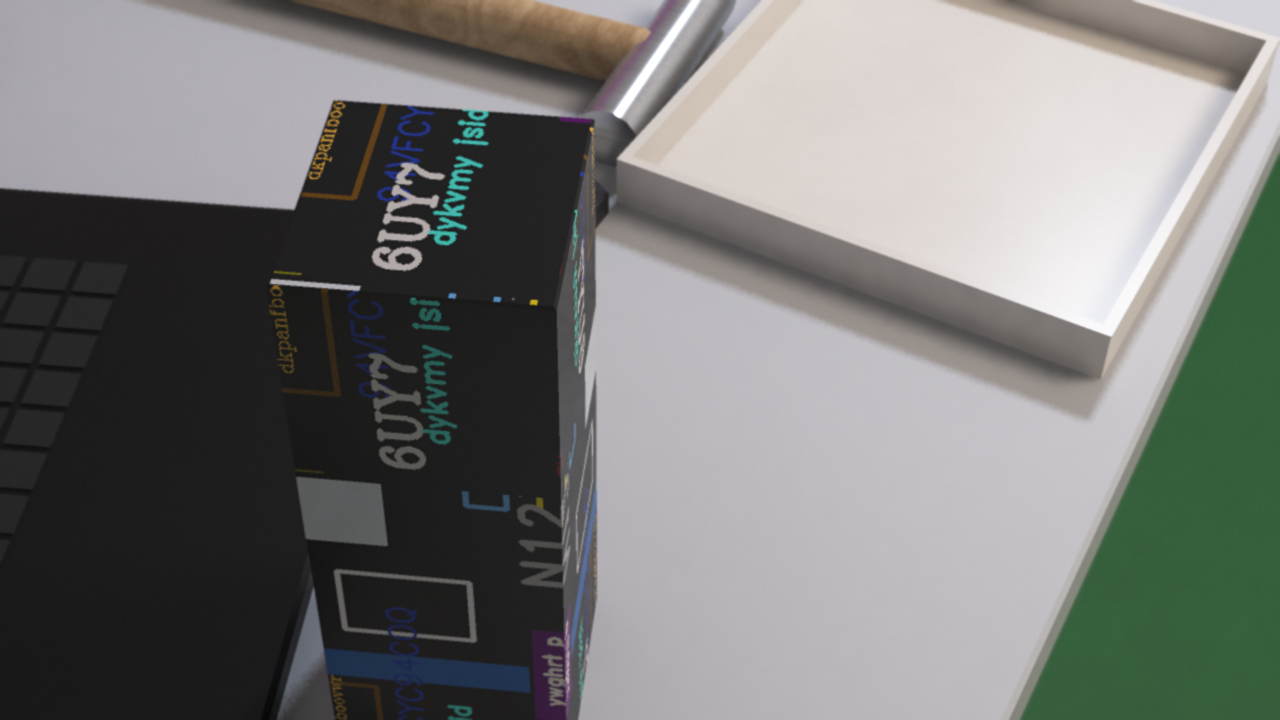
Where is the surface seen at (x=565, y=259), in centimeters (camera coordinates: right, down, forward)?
(-1.7, -2.3, 46.6)

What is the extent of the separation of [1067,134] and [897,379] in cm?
16.1

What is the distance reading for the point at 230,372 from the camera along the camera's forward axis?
27.25 inches

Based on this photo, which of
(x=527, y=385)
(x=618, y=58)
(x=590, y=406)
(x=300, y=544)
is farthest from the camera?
(x=618, y=58)

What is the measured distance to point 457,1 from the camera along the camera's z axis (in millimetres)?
835

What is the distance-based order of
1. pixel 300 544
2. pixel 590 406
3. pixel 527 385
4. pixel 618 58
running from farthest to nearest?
1. pixel 618 58
2. pixel 300 544
3. pixel 590 406
4. pixel 527 385

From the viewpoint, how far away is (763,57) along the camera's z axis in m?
0.84

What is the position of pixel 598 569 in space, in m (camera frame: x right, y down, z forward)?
(-0.013, 0.068, 0.646)

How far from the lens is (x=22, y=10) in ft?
2.85

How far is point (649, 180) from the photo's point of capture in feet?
2.50

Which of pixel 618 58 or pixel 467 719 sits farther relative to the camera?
pixel 618 58

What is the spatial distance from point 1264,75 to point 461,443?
47.2 centimetres

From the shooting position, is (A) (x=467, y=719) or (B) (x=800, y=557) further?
(B) (x=800, y=557)

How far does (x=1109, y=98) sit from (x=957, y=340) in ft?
0.54

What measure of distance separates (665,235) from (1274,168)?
157.8 cm

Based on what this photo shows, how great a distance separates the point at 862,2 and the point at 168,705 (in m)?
0.45

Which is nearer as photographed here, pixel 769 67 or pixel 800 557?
pixel 800 557

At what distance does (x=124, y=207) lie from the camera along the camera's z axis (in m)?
0.76

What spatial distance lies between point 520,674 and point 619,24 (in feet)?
1.16

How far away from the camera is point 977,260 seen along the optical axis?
0.75 metres

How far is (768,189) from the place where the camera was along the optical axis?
2.564 ft

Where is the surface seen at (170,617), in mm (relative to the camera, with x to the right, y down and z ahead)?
(-144, 79, 615)

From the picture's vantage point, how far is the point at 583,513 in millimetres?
564
